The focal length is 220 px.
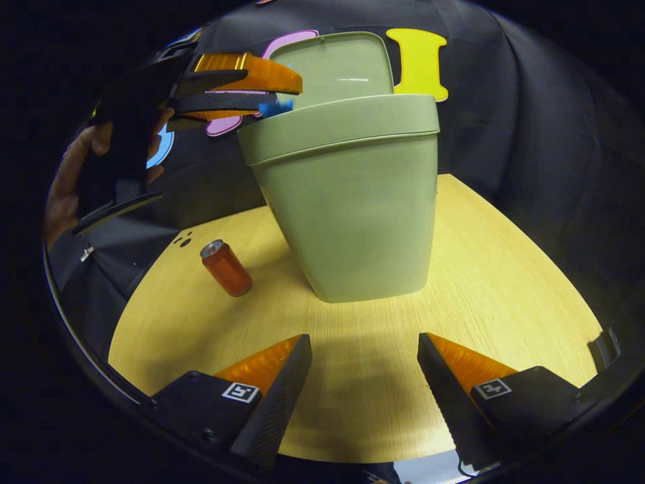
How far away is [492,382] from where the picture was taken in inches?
1.98

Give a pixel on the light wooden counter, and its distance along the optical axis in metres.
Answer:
(502, 302), 0.207 metres

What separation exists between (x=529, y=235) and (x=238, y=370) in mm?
790

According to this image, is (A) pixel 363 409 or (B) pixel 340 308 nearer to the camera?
(A) pixel 363 409

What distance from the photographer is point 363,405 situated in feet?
0.564

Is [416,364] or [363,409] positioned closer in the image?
[363,409]

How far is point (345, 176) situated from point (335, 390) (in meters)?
0.264

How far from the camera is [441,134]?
0.458 meters

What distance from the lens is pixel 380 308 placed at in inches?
10.97

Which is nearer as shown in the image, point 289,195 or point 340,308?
point 289,195

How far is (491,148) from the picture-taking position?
0.446 meters

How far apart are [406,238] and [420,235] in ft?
0.057

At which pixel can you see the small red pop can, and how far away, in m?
[226, 269], 0.367 m

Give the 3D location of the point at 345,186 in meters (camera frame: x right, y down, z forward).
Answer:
(0.019, -0.057, 0.189)

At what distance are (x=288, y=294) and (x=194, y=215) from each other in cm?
62.9

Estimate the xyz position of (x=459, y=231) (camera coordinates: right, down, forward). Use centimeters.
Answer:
(25.6, -2.5, 34.8)

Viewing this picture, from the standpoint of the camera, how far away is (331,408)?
0.582ft

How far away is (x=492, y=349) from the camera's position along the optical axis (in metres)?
0.163

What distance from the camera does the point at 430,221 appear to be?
0.684 ft
